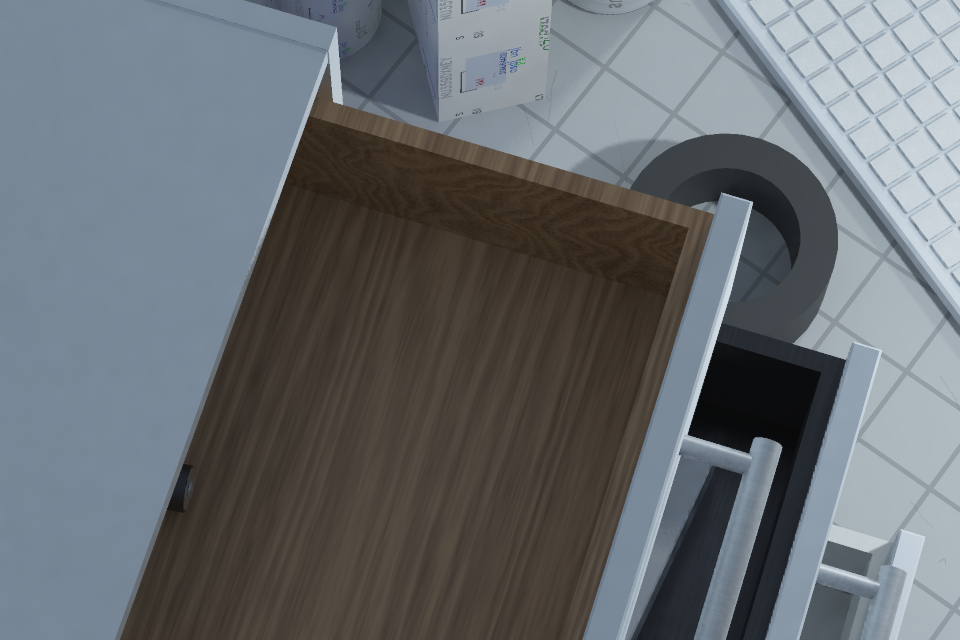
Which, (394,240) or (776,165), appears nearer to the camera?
(394,240)

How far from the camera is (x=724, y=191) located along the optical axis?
1717 mm

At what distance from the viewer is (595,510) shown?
1202 millimetres

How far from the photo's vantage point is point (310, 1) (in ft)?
5.500

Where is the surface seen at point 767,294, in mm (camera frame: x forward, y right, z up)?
(1662, 151, 13)

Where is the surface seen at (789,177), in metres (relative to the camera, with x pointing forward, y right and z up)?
(1.684, 0.164, 0.076)

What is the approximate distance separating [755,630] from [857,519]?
46.1 centimetres

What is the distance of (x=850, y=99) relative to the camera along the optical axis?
5.684 feet

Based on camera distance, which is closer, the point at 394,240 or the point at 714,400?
the point at 394,240

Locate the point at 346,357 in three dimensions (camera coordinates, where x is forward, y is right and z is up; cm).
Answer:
(122.1, -5.1, -1.4)

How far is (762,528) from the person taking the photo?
1314 millimetres

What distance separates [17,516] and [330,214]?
212mm

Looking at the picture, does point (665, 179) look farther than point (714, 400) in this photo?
Yes

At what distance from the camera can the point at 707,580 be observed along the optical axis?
130.7 centimetres

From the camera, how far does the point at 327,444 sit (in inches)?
47.61

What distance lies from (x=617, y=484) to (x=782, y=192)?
581mm

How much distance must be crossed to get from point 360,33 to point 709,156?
0.675ft

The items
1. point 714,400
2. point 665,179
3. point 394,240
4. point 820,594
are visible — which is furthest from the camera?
point 665,179

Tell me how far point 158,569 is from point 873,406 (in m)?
0.601

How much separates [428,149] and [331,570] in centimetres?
16.3

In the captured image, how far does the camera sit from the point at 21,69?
1.143 metres

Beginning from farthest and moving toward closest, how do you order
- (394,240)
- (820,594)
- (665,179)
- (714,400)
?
(665,179)
(820,594)
(714,400)
(394,240)

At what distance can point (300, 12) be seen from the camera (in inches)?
66.62
